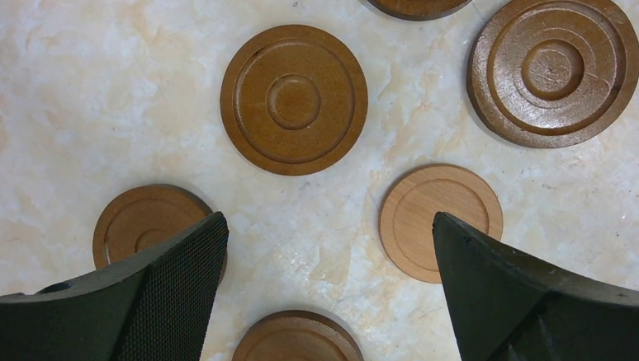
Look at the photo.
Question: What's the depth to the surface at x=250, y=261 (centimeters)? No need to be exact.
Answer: The depth is 29cm.

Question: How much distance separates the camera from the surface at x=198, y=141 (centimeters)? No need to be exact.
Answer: 28cm.

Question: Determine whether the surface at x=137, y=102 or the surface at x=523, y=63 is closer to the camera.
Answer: I'd say the surface at x=523, y=63.

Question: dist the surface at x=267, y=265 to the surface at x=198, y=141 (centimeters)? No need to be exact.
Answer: That's roughly 11cm.

